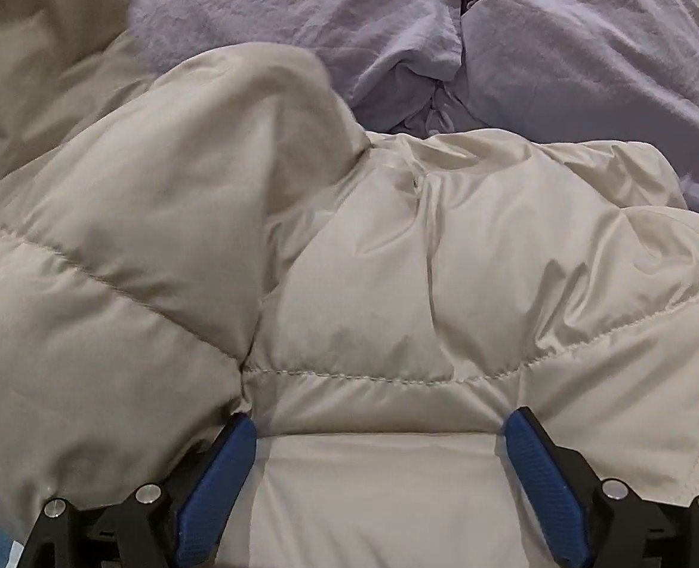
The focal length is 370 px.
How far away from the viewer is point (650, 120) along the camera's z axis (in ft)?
0.795

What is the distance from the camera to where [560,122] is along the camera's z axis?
0.293 meters

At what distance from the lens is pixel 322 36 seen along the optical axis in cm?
31.5

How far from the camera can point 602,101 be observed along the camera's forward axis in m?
0.256

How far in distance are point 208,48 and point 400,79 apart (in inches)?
8.45

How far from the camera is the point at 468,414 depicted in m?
0.104

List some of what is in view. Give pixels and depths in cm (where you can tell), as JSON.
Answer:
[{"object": "beige puffer jacket", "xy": [382, 301]}, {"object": "lilac garment", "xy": [591, 51], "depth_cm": 23.5}]

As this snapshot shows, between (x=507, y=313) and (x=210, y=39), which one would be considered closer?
(x=507, y=313)

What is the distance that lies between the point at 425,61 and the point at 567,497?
37.0 cm

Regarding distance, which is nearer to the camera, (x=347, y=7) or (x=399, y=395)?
(x=399, y=395)

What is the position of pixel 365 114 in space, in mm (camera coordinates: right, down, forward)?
(14, -181, 366)

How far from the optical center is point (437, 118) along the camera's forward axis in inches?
14.46

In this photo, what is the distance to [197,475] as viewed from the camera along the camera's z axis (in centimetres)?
7.5

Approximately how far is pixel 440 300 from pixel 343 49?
1.068 ft

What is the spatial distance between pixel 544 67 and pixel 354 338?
1.077ft

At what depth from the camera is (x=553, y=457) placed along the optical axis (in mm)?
74

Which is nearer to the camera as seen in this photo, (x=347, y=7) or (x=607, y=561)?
(x=607, y=561)

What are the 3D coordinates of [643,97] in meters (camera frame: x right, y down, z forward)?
(0.269, -0.189, 0.232)
